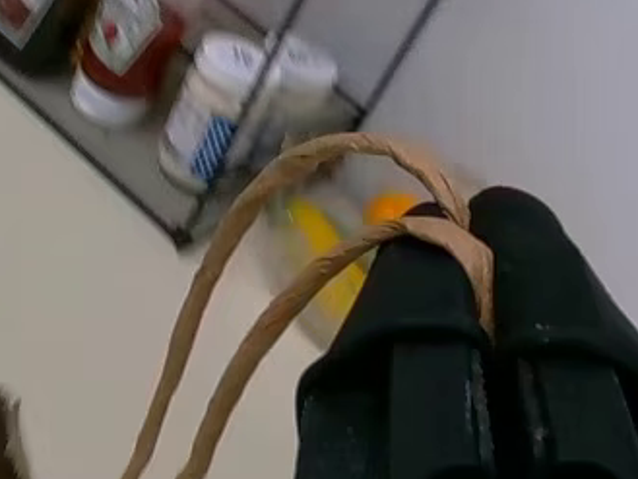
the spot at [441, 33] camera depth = 579 mm
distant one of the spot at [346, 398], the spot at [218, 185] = The spot at [218, 185]
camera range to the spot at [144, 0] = 510 mm
